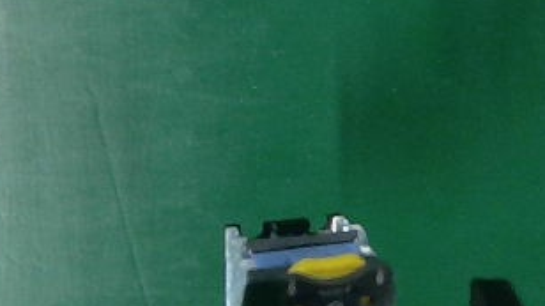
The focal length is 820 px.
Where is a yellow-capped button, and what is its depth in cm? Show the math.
Pixel: (335, 266)
Endpoints: (289, 273), (363, 264)
Size in the image = sqrt((363 - 289)^2 + (273 - 264)^2) = 75 px
Actual size: about 1.5 cm
Depth = focal length * actual size / size in the image = 820 * 1.5 / 75 = 16.4 cm
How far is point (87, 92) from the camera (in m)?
0.25
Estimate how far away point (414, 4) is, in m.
0.25
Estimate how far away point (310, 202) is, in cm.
25.7
